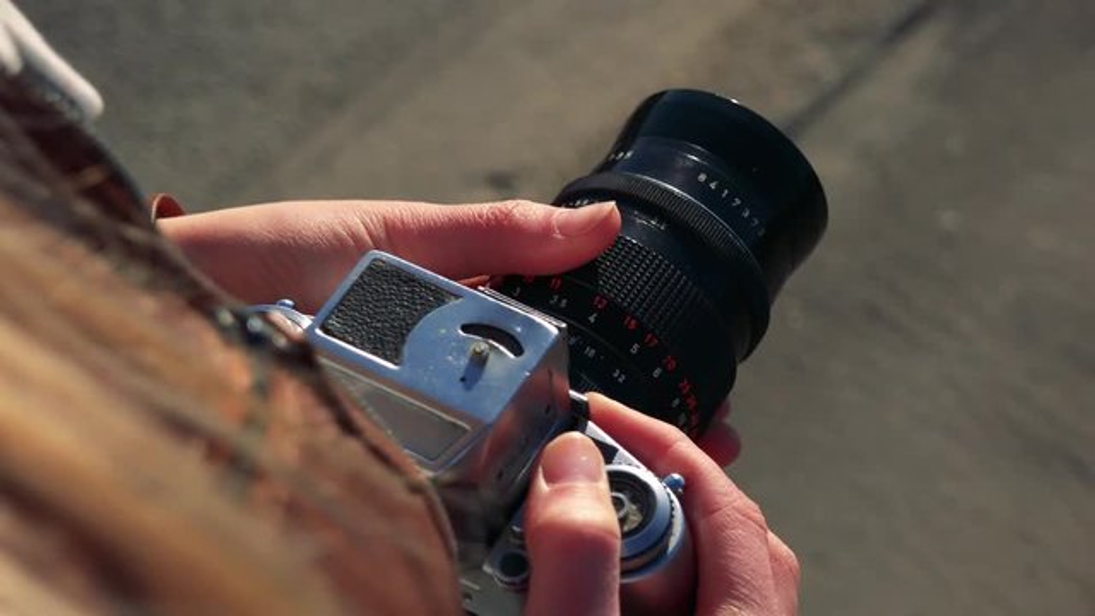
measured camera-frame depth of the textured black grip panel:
516mm
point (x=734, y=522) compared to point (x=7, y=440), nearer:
point (x=7, y=440)
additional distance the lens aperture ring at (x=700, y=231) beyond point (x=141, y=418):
279mm
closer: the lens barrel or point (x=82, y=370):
point (x=82, y=370)
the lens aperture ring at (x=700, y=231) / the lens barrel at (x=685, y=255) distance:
10mm
